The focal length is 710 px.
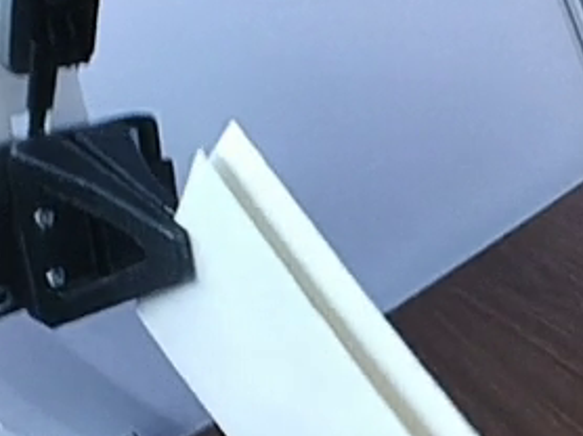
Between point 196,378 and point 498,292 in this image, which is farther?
point 498,292

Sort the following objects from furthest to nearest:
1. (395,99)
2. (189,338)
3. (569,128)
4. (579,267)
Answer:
(569,128), (395,99), (579,267), (189,338)

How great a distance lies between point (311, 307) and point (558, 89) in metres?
0.76

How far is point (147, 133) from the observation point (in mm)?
287

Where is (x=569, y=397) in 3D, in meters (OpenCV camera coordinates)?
(0.221, 0.144, 0.528)

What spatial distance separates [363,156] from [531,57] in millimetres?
245

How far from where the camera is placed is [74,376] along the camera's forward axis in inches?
30.58

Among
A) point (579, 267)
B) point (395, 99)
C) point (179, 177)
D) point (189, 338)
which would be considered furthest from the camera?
point (395, 99)

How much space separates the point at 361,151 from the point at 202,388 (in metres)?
0.59

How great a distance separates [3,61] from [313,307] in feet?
0.48

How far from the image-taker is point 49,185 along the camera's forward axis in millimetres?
222

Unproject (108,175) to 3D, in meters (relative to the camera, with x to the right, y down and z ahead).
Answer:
(-0.058, -0.014, 0.222)

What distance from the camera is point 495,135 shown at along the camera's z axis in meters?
0.82

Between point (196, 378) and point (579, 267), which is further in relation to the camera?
point (579, 267)

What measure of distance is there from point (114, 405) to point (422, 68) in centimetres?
52.4

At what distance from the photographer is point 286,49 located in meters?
0.73

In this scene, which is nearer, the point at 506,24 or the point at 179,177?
the point at 179,177

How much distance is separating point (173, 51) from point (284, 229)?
0.56 m

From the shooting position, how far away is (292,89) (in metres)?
0.74

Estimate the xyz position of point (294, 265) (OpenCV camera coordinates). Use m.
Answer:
(0.001, 0.011, 0.173)

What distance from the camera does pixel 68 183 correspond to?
0.22 metres

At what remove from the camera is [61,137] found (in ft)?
0.80

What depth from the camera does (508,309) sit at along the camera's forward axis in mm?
669
